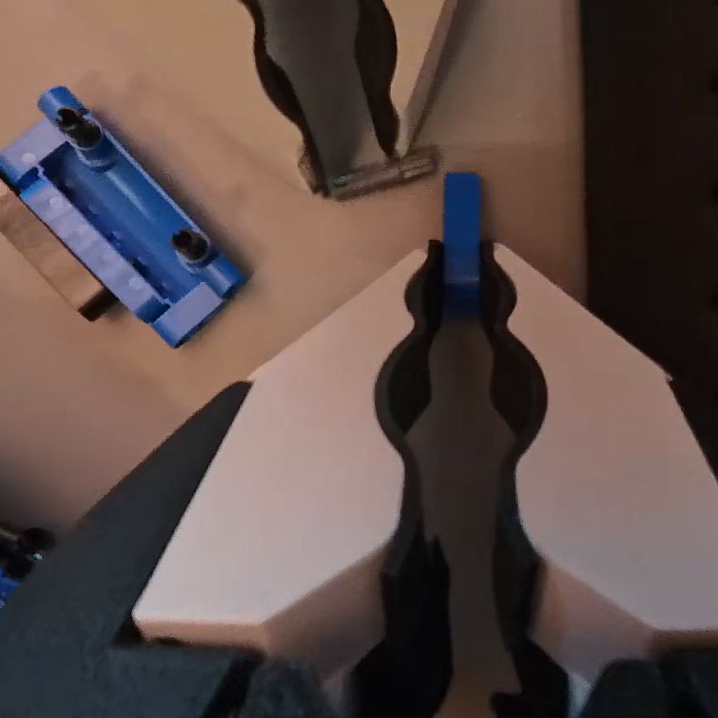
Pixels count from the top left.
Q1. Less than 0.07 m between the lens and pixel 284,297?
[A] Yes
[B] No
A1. B

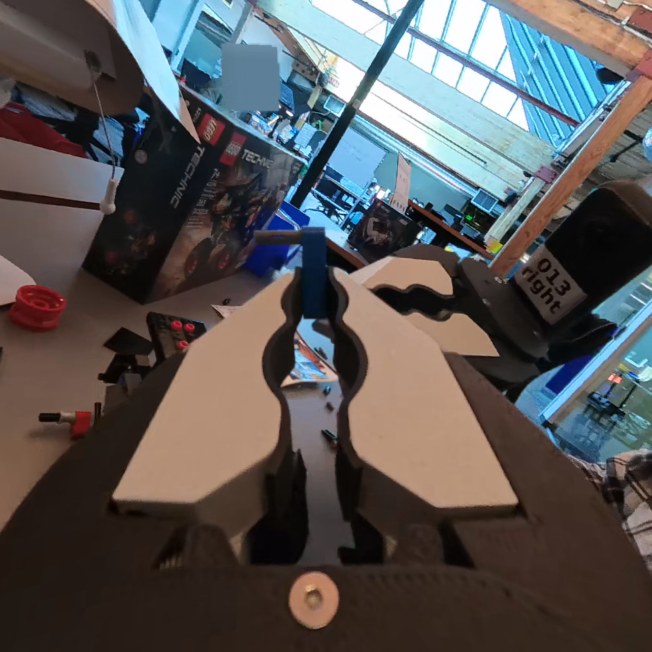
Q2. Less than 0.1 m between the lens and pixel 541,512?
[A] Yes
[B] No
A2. A

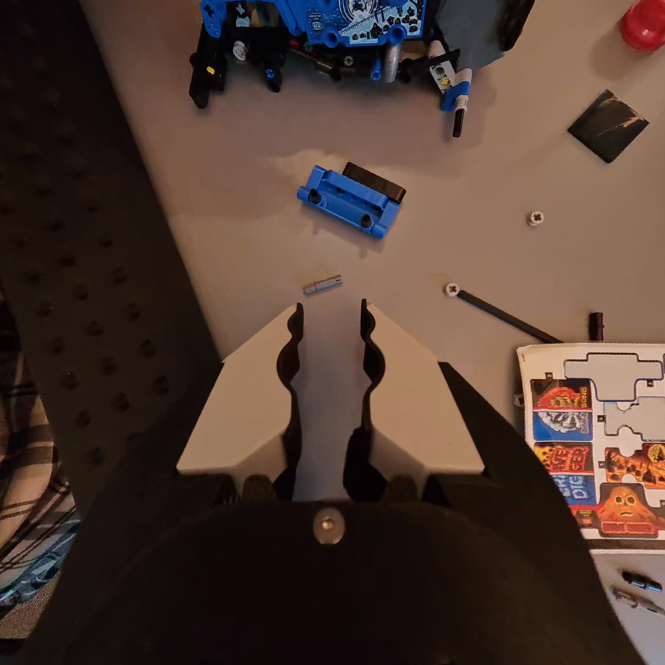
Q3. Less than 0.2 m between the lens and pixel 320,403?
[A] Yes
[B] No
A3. A

